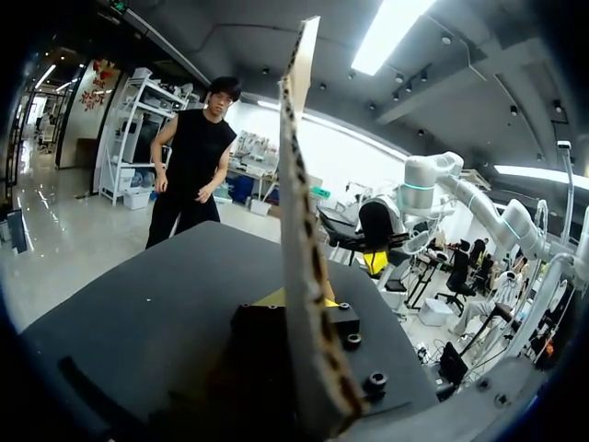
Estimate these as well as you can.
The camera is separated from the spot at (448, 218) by 4.52m.
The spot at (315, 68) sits 3.13m from the camera.
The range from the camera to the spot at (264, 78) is 3.92m.
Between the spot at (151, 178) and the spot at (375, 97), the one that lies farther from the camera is the spot at (375, 97).
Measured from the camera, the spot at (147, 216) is 2.03m away.
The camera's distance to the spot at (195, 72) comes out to 2.96m.
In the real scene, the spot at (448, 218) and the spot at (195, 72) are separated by 7.67m, point to point.
